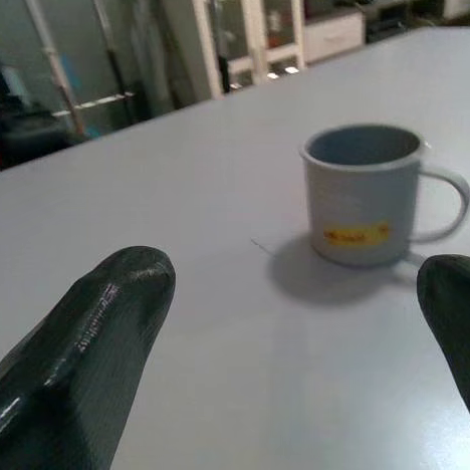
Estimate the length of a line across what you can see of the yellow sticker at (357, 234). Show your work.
Physical size ≈ 4.4 cm
Edge pixels: (325, 239), (390, 231)
Apparent size = √((390 - 325)² + (239 - 231)²) = 65 px
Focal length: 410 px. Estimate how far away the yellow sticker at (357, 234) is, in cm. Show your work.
Distance = focal length × physical size / apparent size = 410 × 4.4 / 65 = 27.8 cm
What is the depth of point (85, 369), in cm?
6.1
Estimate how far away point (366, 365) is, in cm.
22.0
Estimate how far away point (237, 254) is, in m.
0.320
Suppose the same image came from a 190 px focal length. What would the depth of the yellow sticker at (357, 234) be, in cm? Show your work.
Distance = focal length × physical size / apparent size = 190 × 4.4 / 65 = 12.9 cm
